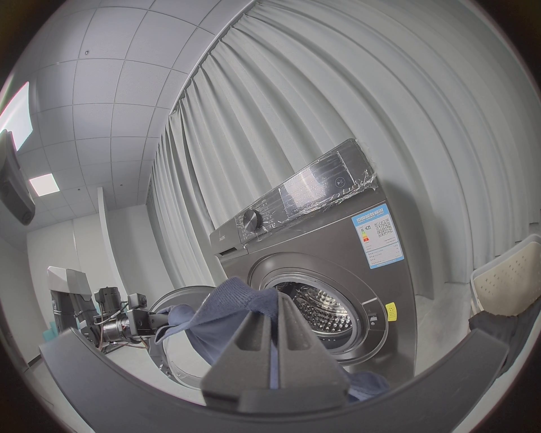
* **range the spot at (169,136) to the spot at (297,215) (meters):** 2.110
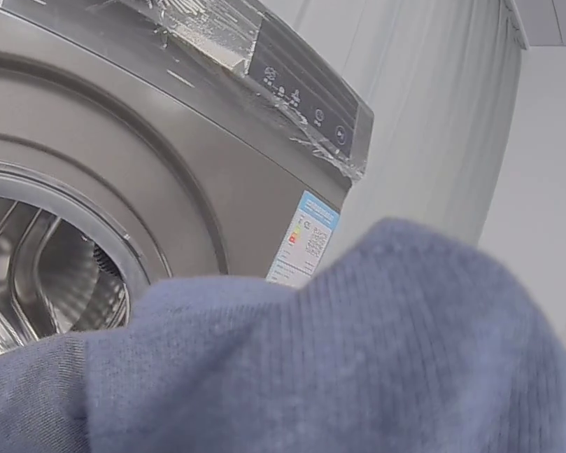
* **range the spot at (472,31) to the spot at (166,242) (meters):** 2.198
